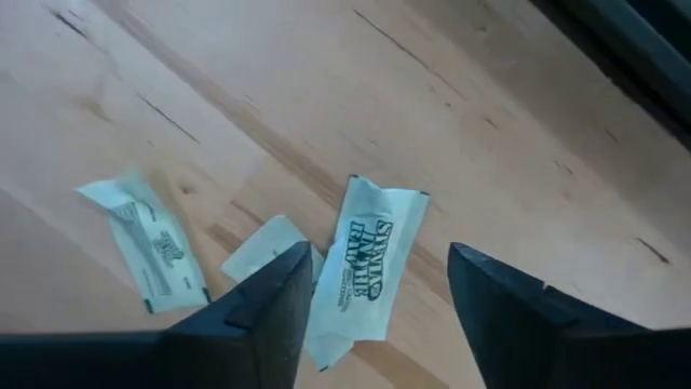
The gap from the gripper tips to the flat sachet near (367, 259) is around 0.029m.
